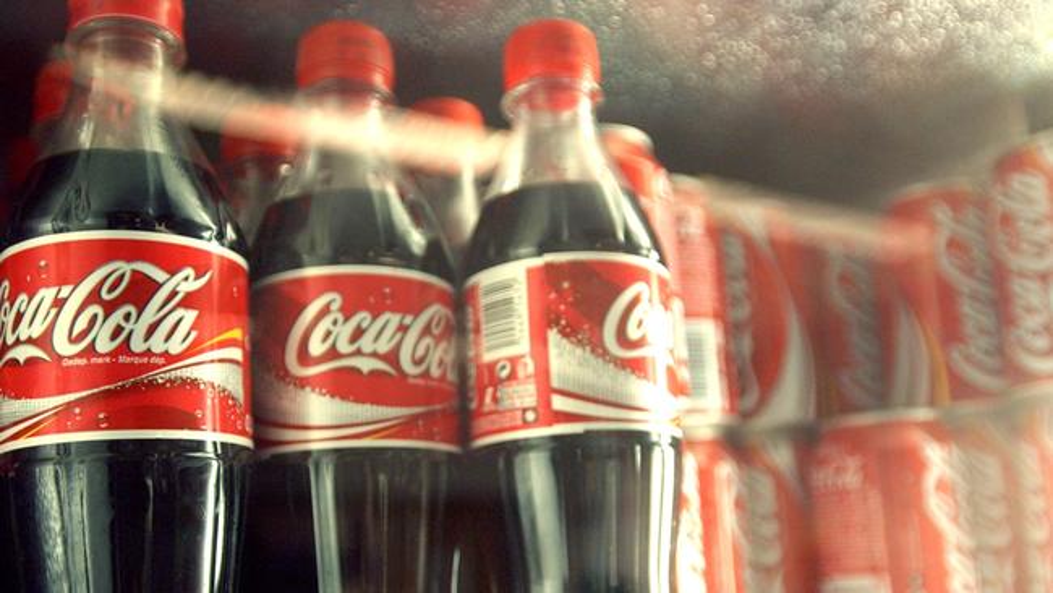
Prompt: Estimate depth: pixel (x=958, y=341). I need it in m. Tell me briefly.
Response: Its depth is about 0.821 m.

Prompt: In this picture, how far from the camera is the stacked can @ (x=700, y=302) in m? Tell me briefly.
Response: Roughly 0.780 m from the viewpoint.

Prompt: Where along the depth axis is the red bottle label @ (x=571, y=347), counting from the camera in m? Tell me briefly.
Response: 0.685 m, roughly.

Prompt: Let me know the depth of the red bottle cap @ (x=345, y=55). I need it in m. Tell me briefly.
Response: It's 0.715 m away.

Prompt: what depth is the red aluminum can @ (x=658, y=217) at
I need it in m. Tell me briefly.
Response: It's 0.768 m away.

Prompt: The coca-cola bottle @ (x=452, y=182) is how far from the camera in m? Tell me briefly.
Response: 0.786 m.

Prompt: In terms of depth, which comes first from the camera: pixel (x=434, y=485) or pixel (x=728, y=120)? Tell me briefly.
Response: Pixel (x=434, y=485), by the look of it.

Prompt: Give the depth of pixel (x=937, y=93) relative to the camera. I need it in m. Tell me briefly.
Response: 0.863 m or so.

